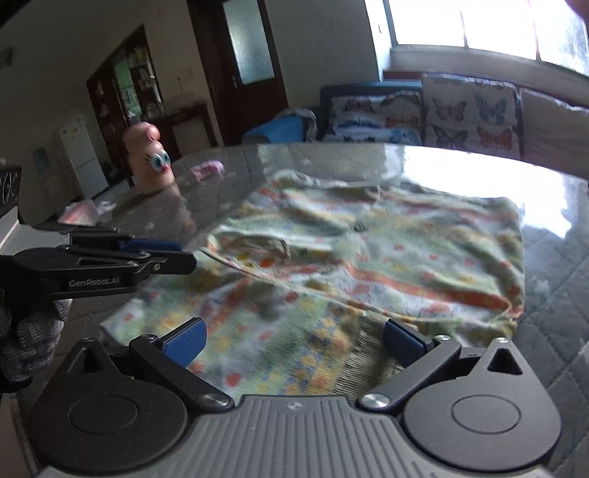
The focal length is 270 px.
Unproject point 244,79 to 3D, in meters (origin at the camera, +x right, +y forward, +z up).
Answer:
(-0.513, 2.363, 1.798)

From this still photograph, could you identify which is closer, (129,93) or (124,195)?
(124,195)

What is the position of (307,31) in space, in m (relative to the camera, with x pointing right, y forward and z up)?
(0.098, 1.549, 1.680)

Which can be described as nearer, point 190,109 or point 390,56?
point 390,56

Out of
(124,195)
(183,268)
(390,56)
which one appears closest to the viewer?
(183,268)

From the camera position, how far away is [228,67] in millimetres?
2290

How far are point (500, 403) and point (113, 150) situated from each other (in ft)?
17.714

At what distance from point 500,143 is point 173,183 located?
1624 millimetres

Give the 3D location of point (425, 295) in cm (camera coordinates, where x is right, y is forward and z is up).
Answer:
(10.0, 19.0, -3.1)

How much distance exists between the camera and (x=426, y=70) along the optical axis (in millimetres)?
1648

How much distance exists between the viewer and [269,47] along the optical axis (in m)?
1.763

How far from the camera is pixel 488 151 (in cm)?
118.1

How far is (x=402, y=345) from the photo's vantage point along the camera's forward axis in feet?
0.370

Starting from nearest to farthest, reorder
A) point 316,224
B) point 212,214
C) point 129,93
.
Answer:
point 316,224
point 212,214
point 129,93

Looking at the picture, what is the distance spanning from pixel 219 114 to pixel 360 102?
1.573m

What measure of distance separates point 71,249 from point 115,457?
17.1 centimetres

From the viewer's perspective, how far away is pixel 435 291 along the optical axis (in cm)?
19.1

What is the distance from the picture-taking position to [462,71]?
5.166 ft

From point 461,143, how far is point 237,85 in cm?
222.4

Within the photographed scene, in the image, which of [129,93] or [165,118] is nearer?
[165,118]

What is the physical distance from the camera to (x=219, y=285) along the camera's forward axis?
22.4cm

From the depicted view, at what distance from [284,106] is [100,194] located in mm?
3621

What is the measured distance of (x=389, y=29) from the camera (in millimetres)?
1736
